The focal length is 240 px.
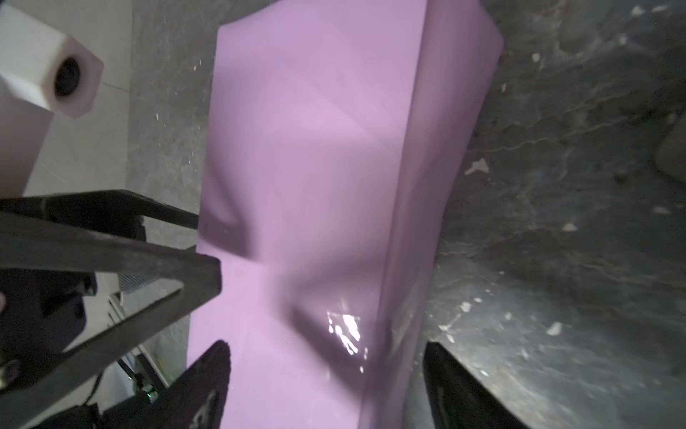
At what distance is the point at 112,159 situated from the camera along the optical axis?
526mm

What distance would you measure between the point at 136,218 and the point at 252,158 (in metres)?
0.11

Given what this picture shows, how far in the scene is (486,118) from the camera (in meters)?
0.13

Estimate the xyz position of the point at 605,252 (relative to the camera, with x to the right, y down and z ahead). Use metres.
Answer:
(0.120, 0.015, 0.104)

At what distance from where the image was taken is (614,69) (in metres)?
0.10

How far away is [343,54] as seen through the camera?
83 millimetres

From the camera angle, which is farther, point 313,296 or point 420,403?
point 420,403

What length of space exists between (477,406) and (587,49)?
14.3cm

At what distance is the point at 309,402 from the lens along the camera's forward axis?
0.334 feet

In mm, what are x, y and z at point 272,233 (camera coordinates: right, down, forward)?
(-26, 8, 109)

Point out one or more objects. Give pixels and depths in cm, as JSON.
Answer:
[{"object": "paper", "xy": [315, 167], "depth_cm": 9.2}]

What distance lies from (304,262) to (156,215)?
0.420 ft

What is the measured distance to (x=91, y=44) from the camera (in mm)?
469

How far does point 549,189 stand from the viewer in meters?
0.11

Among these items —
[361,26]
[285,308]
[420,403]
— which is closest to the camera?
[361,26]

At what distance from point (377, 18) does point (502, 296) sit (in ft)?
0.44

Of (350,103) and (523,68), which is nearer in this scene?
(350,103)

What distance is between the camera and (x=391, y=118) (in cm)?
7.6
